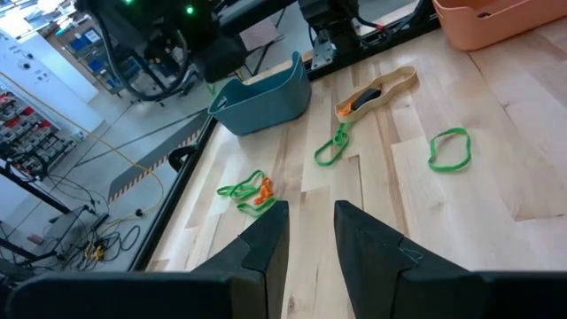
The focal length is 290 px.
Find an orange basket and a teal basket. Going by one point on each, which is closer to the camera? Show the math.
Orange basket: pixel (479, 21), depth ≈ 39.5 cm
Teal basket: pixel (252, 106), depth ≈ 53.9 cm
Depths: 39.5 < 53.9
Closer: orange basket
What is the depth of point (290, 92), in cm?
51.4
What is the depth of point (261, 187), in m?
0.45
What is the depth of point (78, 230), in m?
2.83
